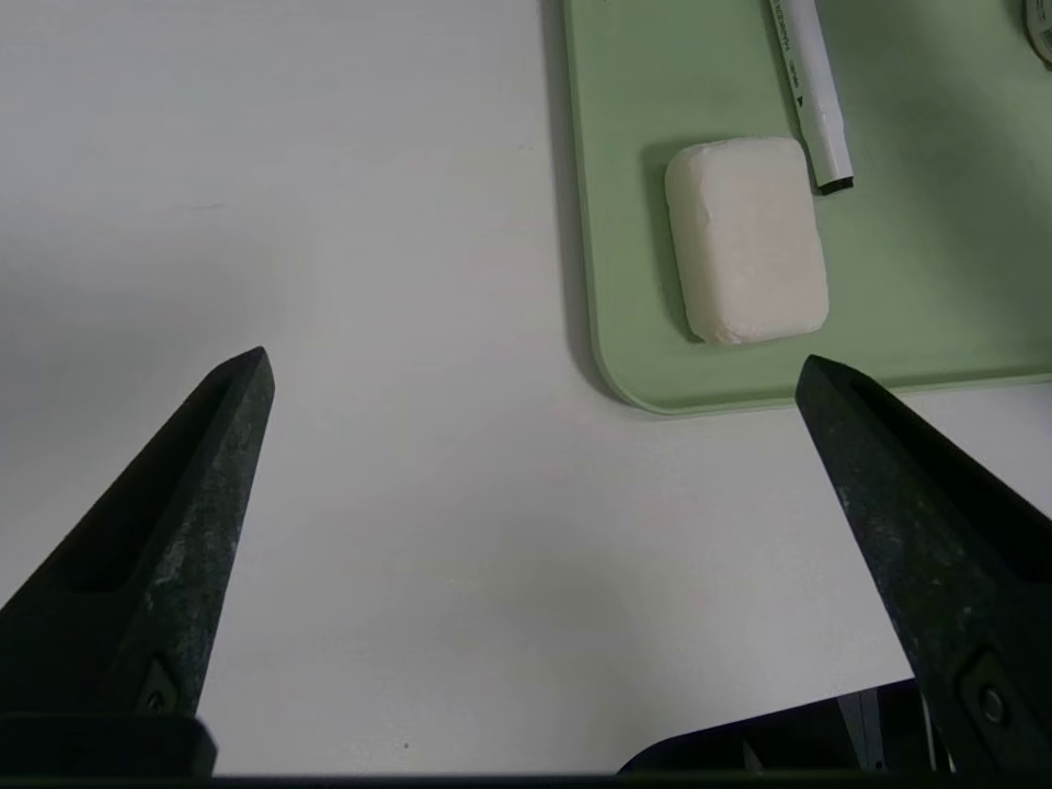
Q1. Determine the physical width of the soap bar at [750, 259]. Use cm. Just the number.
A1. 6.1

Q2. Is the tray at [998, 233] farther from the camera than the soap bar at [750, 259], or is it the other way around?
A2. tray

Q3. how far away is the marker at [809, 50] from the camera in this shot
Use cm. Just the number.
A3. 32.1

